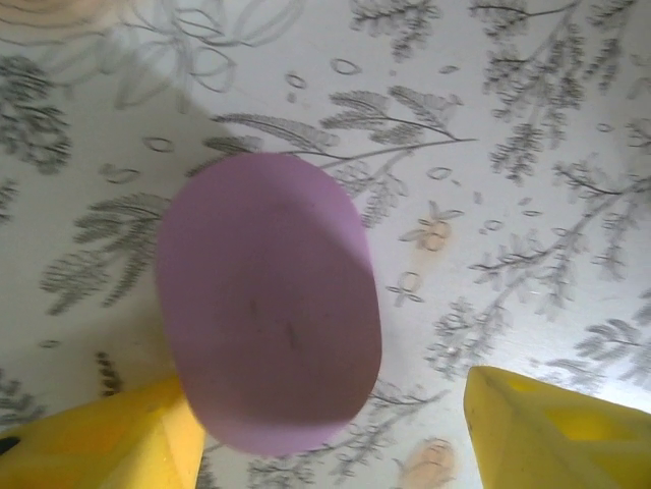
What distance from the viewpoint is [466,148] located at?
0.110 metres

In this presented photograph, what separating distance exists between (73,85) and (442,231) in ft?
0.309

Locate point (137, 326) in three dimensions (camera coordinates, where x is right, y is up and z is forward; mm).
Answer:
(-44, -19, 90)

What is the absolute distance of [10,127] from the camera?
79 mm

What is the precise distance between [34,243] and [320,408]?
0.069 m

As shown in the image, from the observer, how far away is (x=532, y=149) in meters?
0.116

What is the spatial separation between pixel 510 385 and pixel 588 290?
0.073 m

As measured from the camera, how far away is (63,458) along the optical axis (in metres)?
0.057

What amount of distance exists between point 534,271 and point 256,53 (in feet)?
0.330

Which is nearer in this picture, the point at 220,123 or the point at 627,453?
the point at 627,453

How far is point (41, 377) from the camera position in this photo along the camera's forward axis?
0.085 m

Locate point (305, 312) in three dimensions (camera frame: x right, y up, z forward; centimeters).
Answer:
(-0.5, -1.3, 7.7)

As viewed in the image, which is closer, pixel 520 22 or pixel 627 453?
pixel 627 453

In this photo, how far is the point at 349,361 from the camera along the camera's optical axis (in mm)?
80

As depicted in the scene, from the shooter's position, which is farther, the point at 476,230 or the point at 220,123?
the point at 476,230

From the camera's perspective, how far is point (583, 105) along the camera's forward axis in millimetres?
120

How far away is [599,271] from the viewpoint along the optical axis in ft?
0.425

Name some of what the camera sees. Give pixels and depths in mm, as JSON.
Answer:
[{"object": "charging case", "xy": [270, 306], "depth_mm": 75}]
